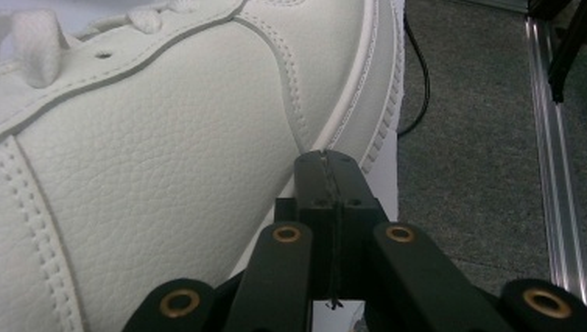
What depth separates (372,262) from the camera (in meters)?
0.070

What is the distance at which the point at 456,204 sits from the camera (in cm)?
88.9

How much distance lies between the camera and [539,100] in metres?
1.033

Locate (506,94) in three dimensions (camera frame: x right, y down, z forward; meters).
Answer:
(0.655, -0.221, 1.032)

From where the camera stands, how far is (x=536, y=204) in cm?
90.7

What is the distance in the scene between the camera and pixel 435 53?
1069mm

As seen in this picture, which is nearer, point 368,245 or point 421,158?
point 368,245

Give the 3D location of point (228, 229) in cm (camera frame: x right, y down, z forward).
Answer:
(-1.9, 1.9, 10.0)

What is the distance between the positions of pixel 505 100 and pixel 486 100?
0.061 m

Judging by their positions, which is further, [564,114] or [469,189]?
[564,114]

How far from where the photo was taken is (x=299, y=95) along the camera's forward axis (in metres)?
0.133

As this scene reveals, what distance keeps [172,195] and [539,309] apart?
0.084 metres

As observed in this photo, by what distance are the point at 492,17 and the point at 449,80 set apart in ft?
1.094

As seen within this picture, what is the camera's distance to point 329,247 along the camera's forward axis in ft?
0.255

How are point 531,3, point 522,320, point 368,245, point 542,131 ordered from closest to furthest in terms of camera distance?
point 522,320, point 368,245, point 542,131, point 531,3

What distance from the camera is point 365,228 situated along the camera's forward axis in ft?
0.255

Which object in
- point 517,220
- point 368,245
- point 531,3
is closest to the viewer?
point 368,245

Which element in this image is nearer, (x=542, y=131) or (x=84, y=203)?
(x=84, y=203)

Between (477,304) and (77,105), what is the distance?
0.348 ft

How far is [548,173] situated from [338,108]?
1.064 metres

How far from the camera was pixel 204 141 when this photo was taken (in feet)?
0.341

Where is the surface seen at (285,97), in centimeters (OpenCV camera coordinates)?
(-0.3, -2.7, 13.1)

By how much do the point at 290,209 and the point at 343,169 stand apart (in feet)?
0.070
